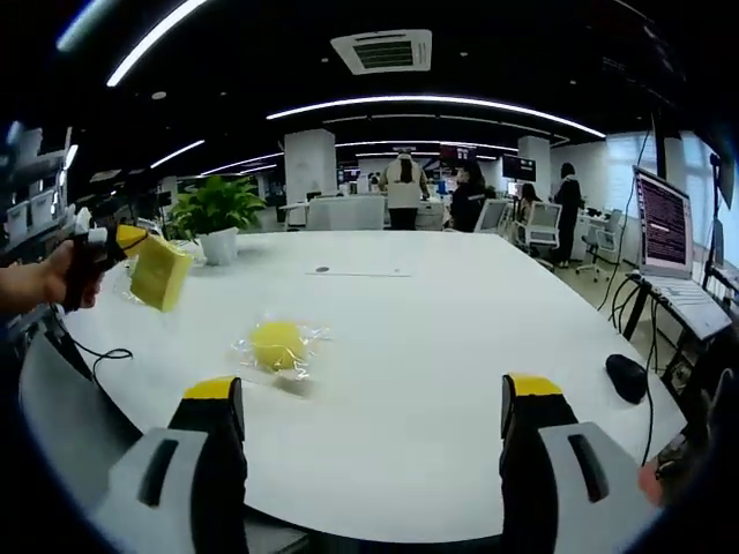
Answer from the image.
What is the distance between the camera and pixel (579, 315)? In cm, please. No need to be exact. ~36 cm.
Which is farther out, the round white table at pixel (462, 334) or pixel (486, 219)? Pixel (486, 219).
quick q: pixel (308, 424) under 10 cm from the cam? No.
Which object has the greater depth, pixel (441, 320) or pixel (445, 114)? Pixel (445, 114).
depth from camera for pixel (434, 192)
In cm, please. No need to be exact. ~459 cm.
Give the depth of pixel (417, 358) relative to the camera. In cm, please. No need to be exact. ~32 cm.
